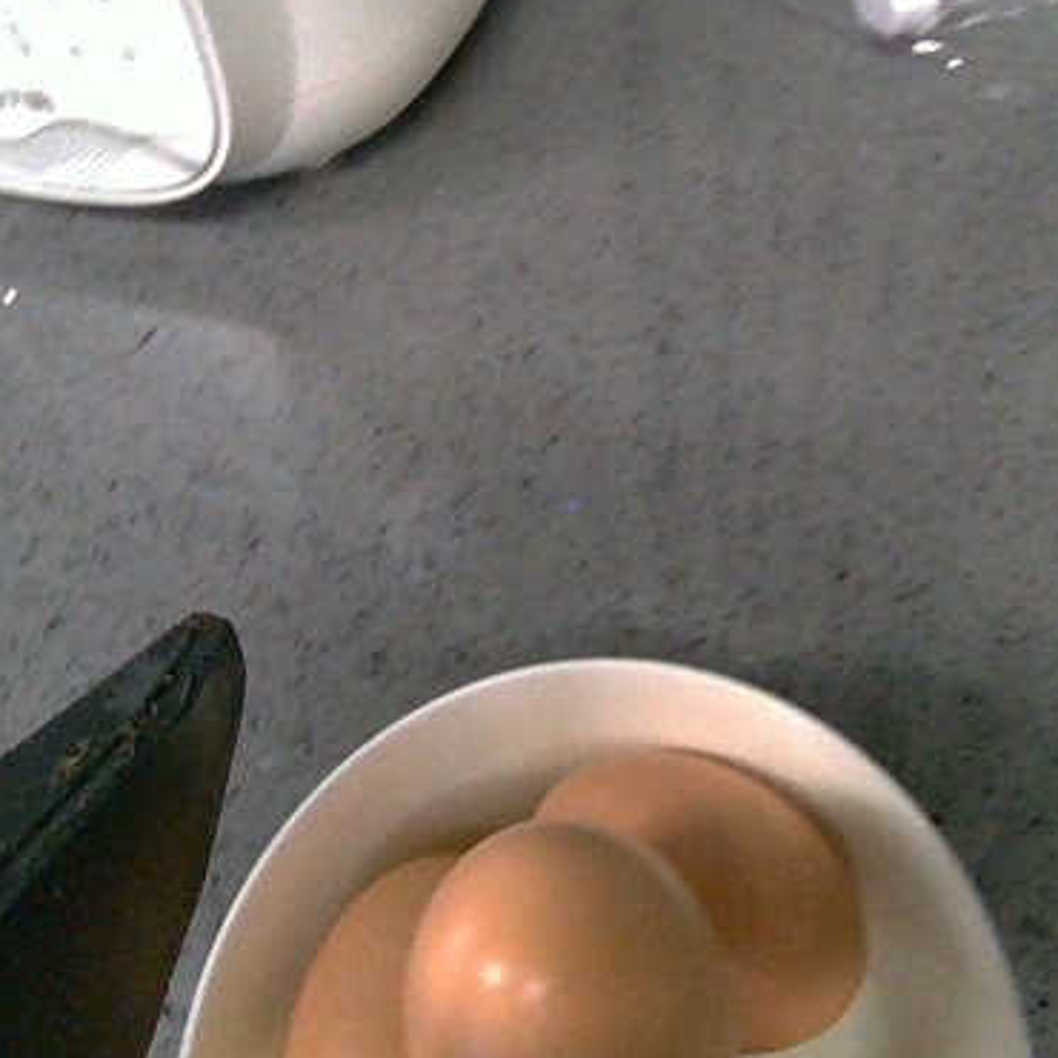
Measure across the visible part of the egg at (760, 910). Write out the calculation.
True size ≈ 5.2 cm
Edge pixels: (618, 752), (847, 1007)
Size in the image = sqrt((847 - 618)^2 + (1007 - 752)^2) = 343 px
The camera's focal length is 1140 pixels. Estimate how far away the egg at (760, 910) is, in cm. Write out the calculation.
Distance = focal length * true size / size in the image = 1140 * 5.2 / 343 = 17.3 cm
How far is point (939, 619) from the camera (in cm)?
24.2
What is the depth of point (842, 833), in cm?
17.9
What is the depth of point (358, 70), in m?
0.315
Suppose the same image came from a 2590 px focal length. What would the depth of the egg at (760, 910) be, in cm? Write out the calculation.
Distance = focal length * true size / size in the image = 2590 * 5.2 / 343 = 39.3 cm
